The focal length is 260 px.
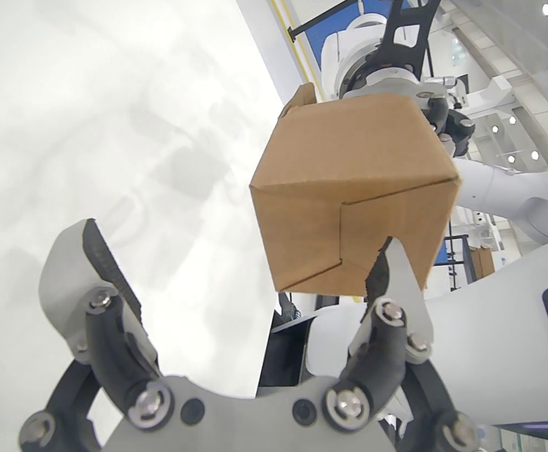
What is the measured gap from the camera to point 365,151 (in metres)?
0.116

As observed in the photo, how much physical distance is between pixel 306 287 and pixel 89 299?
0.385 feet

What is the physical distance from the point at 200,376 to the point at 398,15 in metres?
0.406

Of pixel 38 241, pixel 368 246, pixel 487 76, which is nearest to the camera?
pixel 368 246

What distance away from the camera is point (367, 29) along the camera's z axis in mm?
286

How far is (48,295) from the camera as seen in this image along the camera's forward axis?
70mm

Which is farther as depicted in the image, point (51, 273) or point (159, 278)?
point (159, 278)

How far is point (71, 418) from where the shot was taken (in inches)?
2.46

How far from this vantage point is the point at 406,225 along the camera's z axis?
0.115 meters

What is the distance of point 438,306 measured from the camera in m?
0.472

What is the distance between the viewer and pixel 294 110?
171 mm

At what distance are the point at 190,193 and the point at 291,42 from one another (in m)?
2.961

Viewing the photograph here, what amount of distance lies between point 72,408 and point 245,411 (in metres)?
0.052

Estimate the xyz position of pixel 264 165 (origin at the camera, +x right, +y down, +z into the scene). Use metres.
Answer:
(-0.004, -0.028, 0.123)

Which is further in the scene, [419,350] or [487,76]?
[487,76]

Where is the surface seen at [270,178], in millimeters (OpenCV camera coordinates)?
(-2, -20, 114)

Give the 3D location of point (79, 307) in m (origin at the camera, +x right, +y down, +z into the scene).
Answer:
(-0.058, 0.024, 0.071)

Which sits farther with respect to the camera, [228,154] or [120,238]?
[228,154]

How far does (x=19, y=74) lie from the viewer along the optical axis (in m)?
0.184

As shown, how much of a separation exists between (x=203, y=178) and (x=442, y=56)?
679.2cm

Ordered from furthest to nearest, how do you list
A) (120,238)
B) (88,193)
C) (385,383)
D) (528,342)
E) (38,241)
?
(528,342) → (120,238) → (88,193) → (38,241) → (385,383)

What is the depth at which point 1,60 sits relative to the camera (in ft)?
0.566

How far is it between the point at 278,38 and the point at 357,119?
291.0 centimetres
